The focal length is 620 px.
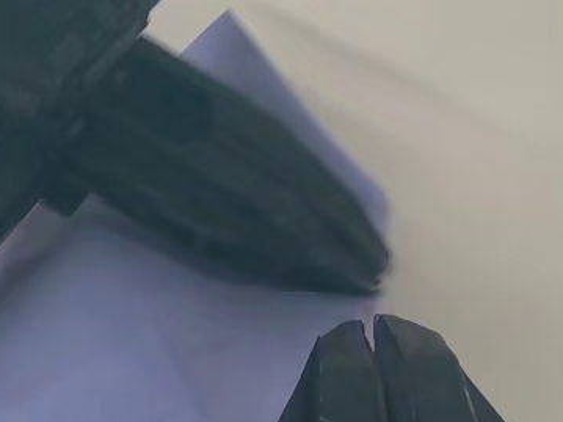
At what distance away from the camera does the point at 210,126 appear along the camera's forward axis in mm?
131

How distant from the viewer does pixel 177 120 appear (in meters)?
0.131

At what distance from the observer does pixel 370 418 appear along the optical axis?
0.213 feet

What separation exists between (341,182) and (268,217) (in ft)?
0.070

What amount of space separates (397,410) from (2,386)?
0.094 meters

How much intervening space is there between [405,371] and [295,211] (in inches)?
2.54

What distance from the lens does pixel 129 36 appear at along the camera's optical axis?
129 mm

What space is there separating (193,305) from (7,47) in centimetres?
6.2

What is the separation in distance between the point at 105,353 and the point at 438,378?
82mm

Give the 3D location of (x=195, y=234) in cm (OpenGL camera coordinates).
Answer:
(-1.8, -0.5, -13.2)

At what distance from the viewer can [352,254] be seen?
13.6 centimetres

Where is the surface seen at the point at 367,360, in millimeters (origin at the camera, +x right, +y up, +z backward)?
(11, -19, -77)

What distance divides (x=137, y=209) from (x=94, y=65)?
2.9 cm

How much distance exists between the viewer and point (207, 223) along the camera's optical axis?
5.09 inches

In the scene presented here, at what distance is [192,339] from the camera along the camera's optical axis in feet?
0.426

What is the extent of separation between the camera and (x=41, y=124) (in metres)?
0.122

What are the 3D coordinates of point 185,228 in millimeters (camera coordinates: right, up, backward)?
(-20, -4, -130)

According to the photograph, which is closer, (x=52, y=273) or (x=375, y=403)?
(x=375, y=403)

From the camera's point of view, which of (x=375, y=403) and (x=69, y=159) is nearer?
(x=375, y=403)

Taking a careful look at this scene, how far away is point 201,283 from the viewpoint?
0.141m

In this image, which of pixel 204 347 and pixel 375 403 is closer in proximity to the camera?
pixel 375 403
